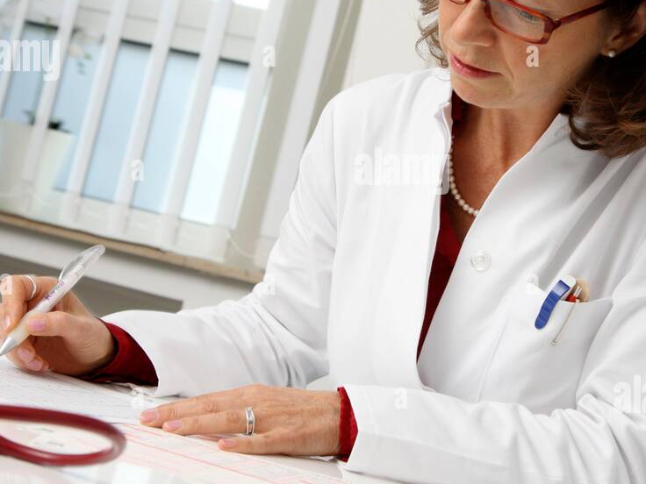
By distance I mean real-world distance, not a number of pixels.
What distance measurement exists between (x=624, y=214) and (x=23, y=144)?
1827 mm

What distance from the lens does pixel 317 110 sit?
246 cm

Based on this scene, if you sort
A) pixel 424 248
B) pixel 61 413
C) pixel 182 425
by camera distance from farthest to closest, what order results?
pixel 424 248 > pixel 182 425 > pixel 61 413

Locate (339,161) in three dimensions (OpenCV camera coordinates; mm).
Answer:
(23, -114, 1388)

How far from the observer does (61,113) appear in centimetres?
268

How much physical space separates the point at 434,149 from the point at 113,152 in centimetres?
157

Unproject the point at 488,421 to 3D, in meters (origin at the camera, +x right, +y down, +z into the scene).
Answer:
(0.16, 0.18, 0.97)

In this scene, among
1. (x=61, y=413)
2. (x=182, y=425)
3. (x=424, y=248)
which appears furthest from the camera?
(x=424, y=248)

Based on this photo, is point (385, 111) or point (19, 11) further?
point (19, 11)

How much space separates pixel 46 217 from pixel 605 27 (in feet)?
5.74

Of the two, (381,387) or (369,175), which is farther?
(369,175)

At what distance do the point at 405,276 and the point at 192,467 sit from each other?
1.59 ft

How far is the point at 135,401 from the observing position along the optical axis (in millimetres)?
1069

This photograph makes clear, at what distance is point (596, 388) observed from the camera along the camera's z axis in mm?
1048

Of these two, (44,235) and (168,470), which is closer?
(168,470)

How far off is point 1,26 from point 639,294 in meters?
2.12

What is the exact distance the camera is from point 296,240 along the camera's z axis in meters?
1.41

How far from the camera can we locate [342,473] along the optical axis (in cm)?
92

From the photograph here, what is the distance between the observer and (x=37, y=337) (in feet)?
3.63

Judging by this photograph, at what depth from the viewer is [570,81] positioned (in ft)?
4.16

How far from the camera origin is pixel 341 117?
4.66 feet

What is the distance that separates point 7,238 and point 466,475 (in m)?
1.92

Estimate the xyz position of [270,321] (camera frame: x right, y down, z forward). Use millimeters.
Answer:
(-70, 108, 1354)
